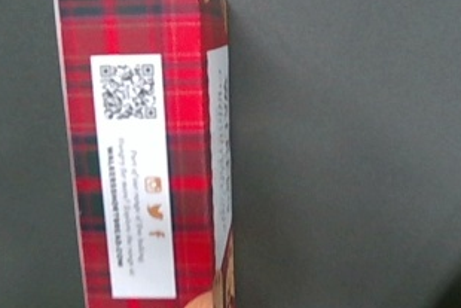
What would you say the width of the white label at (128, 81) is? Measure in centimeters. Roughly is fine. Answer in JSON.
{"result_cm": 2}
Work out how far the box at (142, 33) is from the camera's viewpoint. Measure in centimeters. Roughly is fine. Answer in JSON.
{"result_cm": 15}
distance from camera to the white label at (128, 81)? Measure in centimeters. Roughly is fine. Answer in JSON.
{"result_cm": 16}
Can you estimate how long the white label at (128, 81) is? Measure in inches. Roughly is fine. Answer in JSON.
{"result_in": 3}
